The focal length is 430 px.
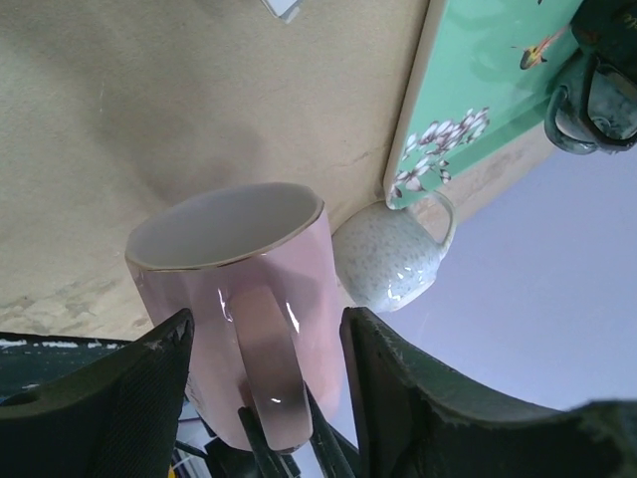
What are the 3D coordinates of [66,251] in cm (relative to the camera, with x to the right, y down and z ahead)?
(-12.8, 0.6, 21.1)

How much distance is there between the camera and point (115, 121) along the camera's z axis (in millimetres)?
169

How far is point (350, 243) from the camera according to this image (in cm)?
39.4

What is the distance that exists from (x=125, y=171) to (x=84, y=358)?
18.0 centimetres

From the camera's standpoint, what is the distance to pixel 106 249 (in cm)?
22.9

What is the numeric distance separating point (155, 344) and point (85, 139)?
0.105 m

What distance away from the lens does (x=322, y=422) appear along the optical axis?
0.149 metres

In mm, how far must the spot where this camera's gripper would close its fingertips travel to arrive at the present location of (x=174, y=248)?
46

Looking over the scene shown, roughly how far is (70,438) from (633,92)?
1.285ft

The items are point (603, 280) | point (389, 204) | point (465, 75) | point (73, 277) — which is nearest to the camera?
point (73, 277)

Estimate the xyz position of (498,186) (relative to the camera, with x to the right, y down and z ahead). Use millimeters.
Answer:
(275, -80, 669)

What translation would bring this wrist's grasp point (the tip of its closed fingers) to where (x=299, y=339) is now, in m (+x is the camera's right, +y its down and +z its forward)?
(0.007, 0.012, 0.015)

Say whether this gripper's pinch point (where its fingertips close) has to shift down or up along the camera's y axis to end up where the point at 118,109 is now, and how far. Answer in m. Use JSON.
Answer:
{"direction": "up", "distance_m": 0.078}

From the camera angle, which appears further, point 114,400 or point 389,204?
point 389,204

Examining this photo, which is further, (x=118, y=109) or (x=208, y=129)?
(x=208, y=129)

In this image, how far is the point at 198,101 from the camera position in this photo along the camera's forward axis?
0.186 m

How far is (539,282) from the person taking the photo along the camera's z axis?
0.708m

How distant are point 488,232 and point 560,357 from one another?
0.735 feet

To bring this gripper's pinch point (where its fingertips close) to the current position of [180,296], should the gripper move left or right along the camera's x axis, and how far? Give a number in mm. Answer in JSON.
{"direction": "left", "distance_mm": 33}

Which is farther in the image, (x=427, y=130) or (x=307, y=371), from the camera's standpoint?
(x=427, y=130)

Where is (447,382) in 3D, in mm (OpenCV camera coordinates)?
(25, 28, 85)

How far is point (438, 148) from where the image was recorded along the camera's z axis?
15.24 inches

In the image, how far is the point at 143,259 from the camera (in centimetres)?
15.2

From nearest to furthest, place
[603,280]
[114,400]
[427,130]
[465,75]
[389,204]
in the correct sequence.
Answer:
[114,400]
[465,75]
[427,130]
[389,204]
[603,280]

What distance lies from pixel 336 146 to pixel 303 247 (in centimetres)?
15.0

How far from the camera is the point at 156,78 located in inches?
6.50

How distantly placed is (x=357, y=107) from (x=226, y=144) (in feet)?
0.298
